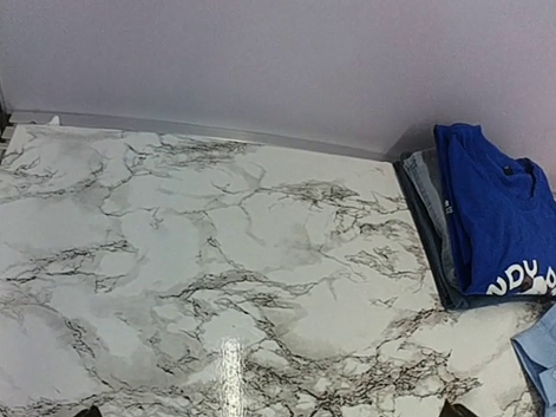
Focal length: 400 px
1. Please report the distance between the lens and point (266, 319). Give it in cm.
about 36.6 centimetres
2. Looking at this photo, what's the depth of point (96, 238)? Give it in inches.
about 14.3 inches
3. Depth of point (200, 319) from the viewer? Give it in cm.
about 34.8 centimetres
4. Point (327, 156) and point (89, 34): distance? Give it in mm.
about 335 millimetres
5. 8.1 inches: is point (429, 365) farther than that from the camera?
yes
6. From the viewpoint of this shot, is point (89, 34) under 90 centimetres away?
yes
